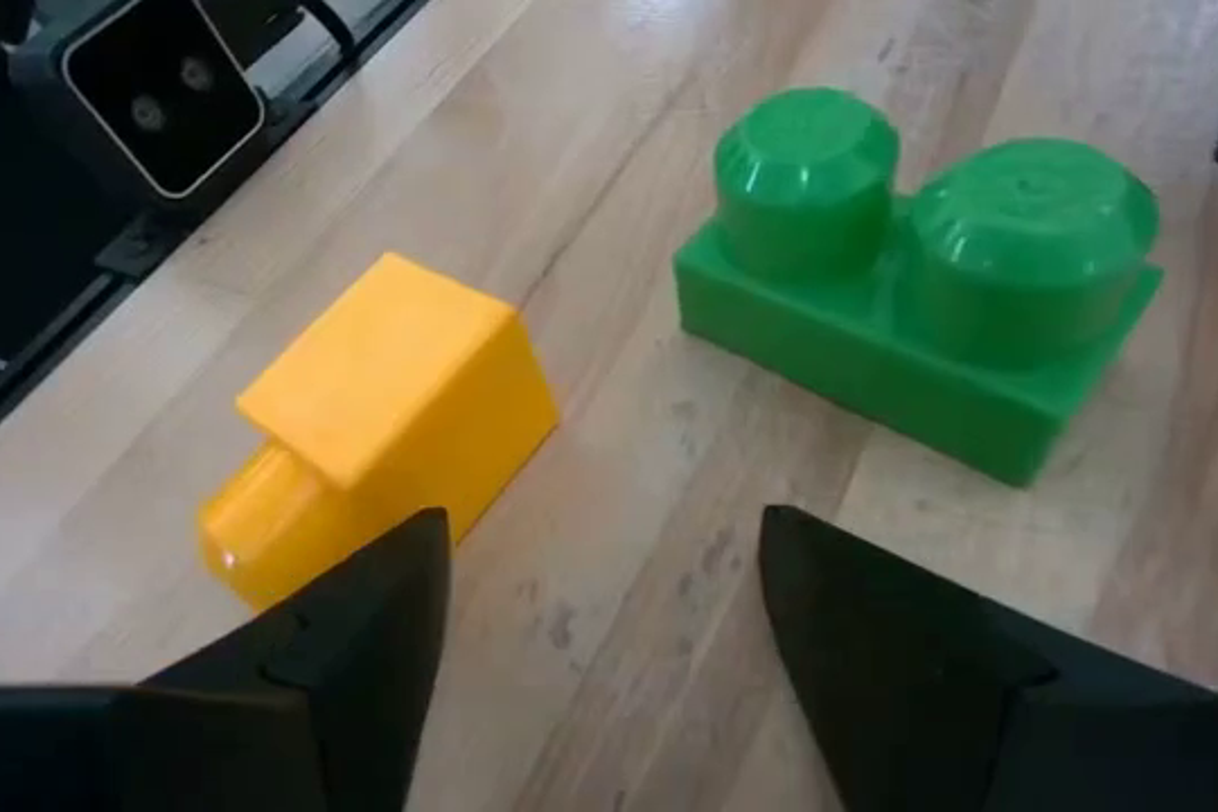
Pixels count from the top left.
The actual distance between the yellow brick at 400,404 and the green plastic brick at 946,303 is close to 76mm.
End to end, the green plastic brick at 946,303 spans about 60mm.
The true width of the yellow brick at 400,404 is 57mm.
A grasp on the green plastic brick at 946,303 requires a jaw opening of about 41mm.
The distance from the camera to the yellow brick at 400,404 is 106mm.
